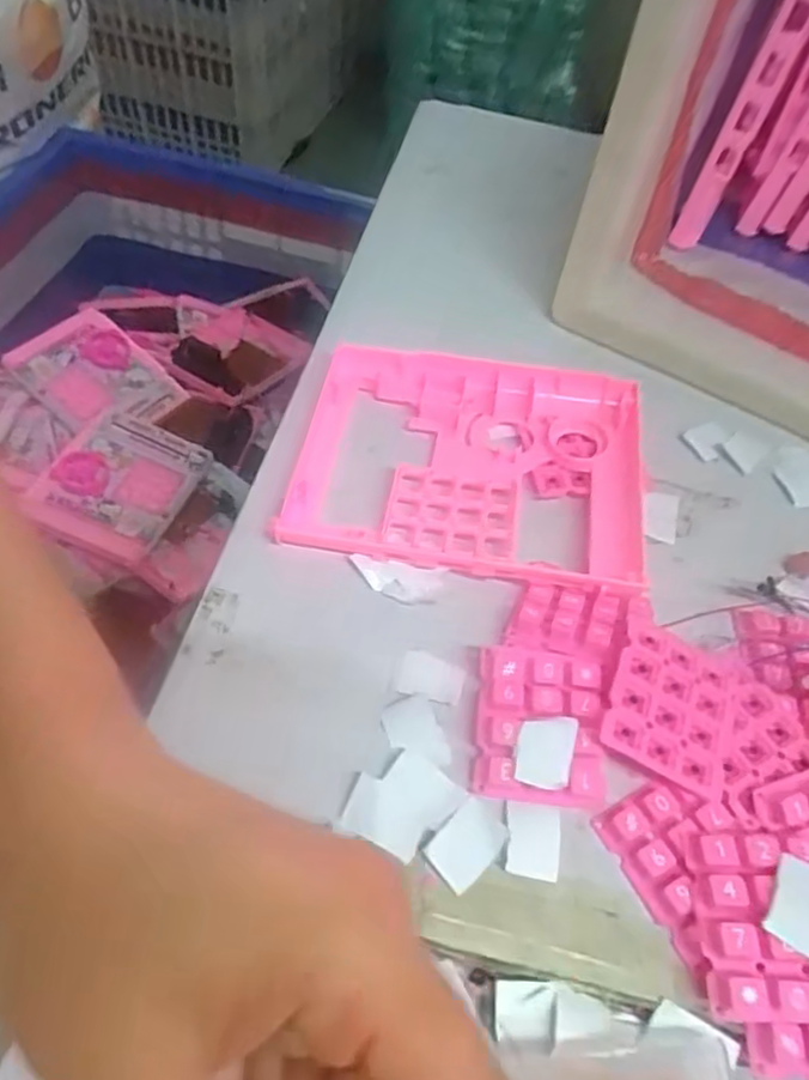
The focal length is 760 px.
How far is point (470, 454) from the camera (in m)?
0.36
